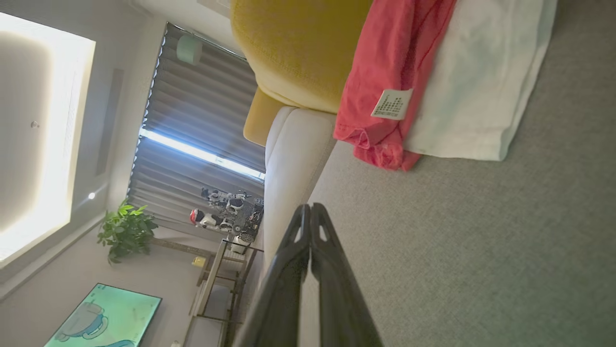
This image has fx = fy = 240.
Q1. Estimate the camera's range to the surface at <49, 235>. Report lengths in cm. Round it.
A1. Around 260 centimeters

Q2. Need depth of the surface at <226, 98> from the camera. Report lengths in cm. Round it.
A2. Around 350 centimeters

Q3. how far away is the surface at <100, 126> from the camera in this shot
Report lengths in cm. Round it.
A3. Around 302 centimeters

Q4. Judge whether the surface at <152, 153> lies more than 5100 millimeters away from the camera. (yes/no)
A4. No

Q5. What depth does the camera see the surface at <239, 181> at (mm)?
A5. Around 3927 millimeters

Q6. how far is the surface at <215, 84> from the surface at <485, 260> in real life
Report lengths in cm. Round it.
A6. Around 393 centimeters

